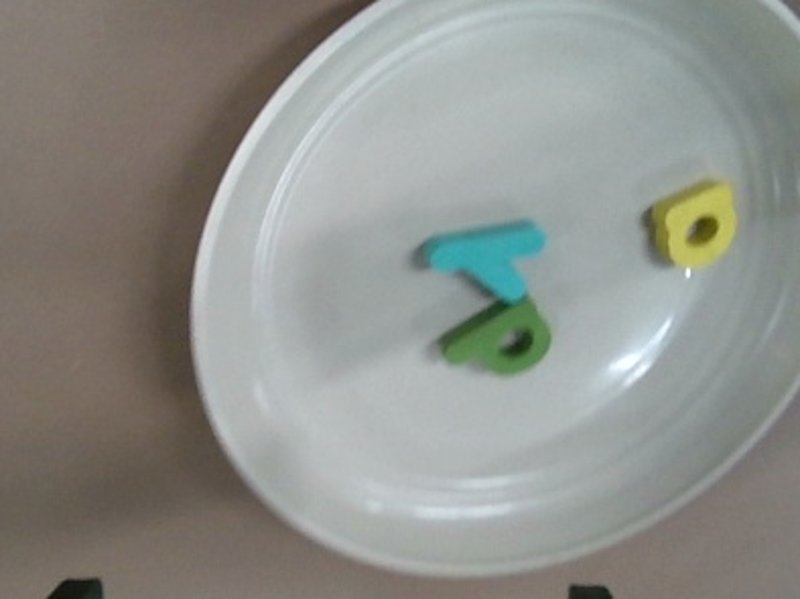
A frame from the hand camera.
the beige plate width (real): 194 mm
